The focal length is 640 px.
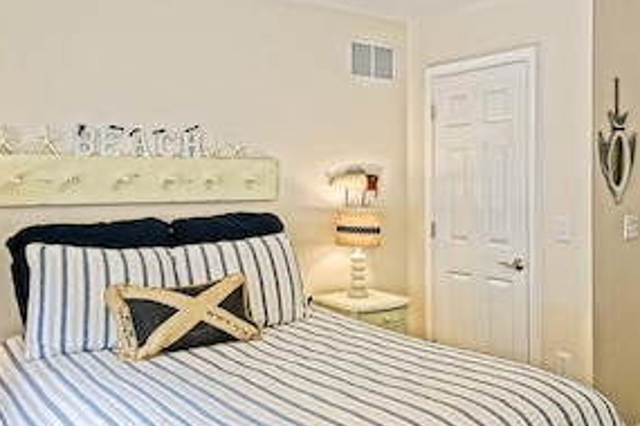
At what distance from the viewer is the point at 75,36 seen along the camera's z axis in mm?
2974

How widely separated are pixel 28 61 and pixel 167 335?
1.40 metres

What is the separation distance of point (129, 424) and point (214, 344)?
810mm

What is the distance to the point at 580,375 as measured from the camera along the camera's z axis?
3167 mm

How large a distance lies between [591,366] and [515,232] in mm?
796

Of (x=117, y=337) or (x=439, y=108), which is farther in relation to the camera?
(x=439, y=108)

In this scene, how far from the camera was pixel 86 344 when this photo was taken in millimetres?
2497

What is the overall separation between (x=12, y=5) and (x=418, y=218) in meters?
2.58

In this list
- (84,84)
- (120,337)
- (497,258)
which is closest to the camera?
(120,337)

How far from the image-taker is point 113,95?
10.1 feet

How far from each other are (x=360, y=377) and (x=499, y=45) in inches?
89.4

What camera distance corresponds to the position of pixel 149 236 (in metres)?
2.90

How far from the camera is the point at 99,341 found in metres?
2.52

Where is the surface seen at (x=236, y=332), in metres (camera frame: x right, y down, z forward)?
(-0.32, 0.47, 2.58)

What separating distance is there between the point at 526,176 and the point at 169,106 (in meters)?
1.91

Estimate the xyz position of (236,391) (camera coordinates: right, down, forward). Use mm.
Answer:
(-246, 540, 1988)

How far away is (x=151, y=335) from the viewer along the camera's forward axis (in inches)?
94.9

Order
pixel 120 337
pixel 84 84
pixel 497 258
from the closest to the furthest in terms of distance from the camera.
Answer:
pixel 120 337, pixel 84 84, pixel 497 258

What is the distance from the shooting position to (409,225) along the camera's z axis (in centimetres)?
424

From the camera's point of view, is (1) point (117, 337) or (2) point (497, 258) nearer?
(1) point (117, 337)

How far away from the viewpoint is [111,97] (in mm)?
3071

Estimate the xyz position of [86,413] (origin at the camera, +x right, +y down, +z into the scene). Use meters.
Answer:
(-0.64, 0.56, 1.84)

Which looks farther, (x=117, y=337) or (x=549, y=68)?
(x=549, y=68)
